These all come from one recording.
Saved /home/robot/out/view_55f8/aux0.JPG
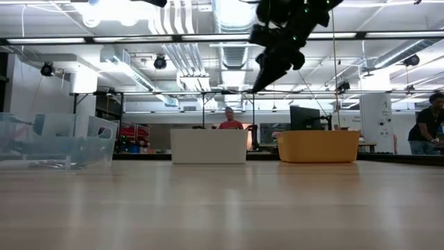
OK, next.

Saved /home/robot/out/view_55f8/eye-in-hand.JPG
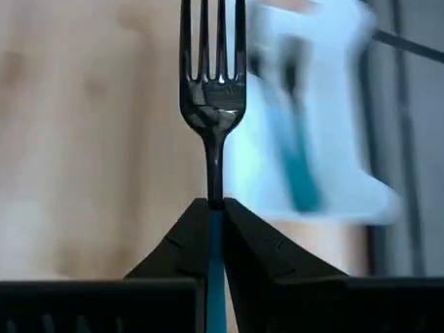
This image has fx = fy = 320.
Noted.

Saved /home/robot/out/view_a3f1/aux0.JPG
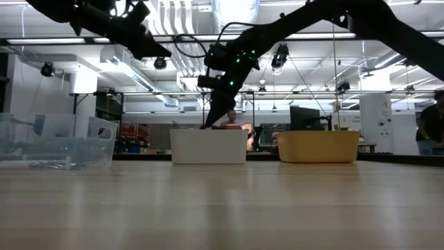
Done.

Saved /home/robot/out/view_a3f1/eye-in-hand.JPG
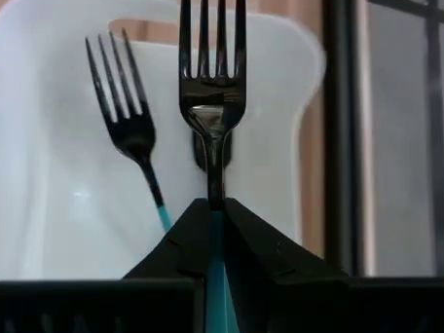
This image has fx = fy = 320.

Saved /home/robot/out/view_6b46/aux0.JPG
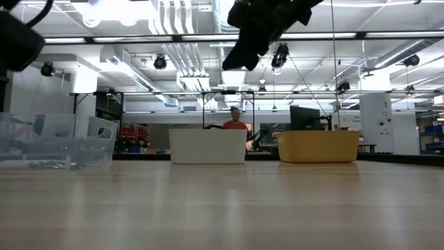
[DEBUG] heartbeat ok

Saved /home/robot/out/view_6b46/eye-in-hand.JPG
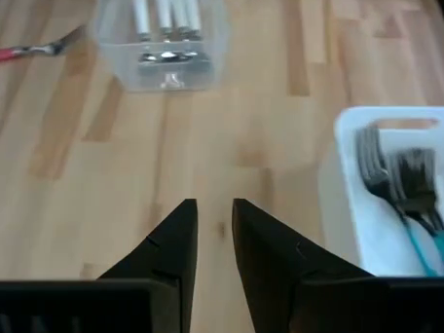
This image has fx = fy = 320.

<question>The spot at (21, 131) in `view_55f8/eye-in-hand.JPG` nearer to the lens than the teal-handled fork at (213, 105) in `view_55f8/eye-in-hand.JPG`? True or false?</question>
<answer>False.</answer>
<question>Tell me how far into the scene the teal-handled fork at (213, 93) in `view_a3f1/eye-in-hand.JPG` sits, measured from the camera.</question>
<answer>About 10.7 cm from the camera.</answer>
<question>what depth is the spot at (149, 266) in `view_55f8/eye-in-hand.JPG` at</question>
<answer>6.2 cm, roughly.</answer>
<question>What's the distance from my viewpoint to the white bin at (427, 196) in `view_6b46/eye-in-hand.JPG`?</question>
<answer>It's 31.7 cm away.</answer>
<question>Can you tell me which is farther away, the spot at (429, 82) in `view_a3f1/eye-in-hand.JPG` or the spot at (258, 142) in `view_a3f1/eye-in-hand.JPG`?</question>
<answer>The spot at (429, 82) in `view_a3f1/eye-in-hand.JPG` is further.</answer>
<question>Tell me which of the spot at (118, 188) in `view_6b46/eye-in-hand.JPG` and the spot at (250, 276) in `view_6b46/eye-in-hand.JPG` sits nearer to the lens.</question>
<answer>The closer one is the spot at (250, 276) in `view_6b46/eye-in-hand.JPG`.</answer>
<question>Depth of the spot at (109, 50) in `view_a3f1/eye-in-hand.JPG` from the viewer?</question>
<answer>Roughly 15.1 cm from the viewpoint.</answer>
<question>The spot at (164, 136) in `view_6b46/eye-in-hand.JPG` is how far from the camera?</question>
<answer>34.7 cm from the camera.</answer>
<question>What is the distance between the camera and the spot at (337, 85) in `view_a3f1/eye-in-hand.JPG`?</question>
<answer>Roughly 23.5 cm.</answer>
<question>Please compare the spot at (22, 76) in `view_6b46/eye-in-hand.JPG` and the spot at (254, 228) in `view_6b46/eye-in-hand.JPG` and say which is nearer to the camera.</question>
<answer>It's the spot at (254, 228) in `view_6b46/eye-in-hand.JPG`.</answer>
